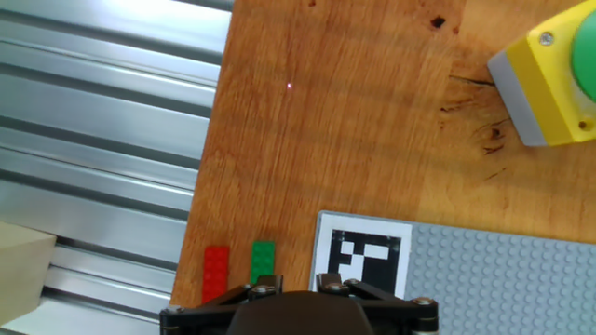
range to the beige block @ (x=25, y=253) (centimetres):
28.9
